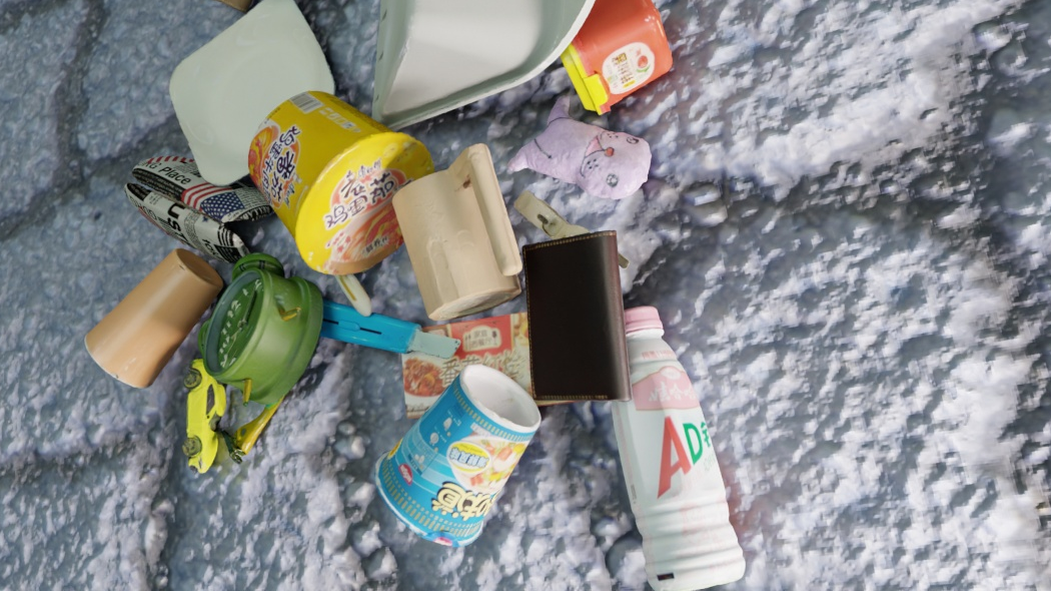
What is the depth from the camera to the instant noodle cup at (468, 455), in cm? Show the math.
Edge pixels: (526, 391), (404, 523)
Actual span parallel to the image plane: about 13.7 cm
Span in pixels = sqrt((526 - 404)^2 + (523 - 391)^2) = 180 px
Focal length: about 920 px
Distance from the camera = focal length * actual span / span in pixels = 920 * 13.7 / 180 = 70.0 cm
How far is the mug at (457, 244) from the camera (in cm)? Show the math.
Edge pixels: (439, 170), (481, 311)
Actual span parallel to the image plane: about 11.7 cm
Span in pixels = sqrt((481 - 439)^2 + (311 - 170)^2) = 147 px
Distance from the camera = focal length * actual span / span in pixels = 920 * 11.7 / 147 = 73.2 cm
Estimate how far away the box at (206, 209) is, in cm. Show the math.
Edge pixels: (124, 188), (249, 252)
Actual span parallel to the image plane: about 13.8 cm
Span in pixels = sqrt((249 - 124)^2 + (252 - 188)^2) = 140 px
Distance from the camera = focal length * actual span / span in pixels = 920 * 13.8 / 140 = 90.7 cm
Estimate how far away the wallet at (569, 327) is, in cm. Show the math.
Edge pixels: (569, 236), (582, 401)
Actual span parallel to the image plane: about 12.3 cm
Span in pixels = sqrt((582 - 569)^2 + (401 - 236)^2) = 166 px
Distance from the camera = focal length * actual span / span in pixels = 920 * 12.3 / 166 = 68.2 cm
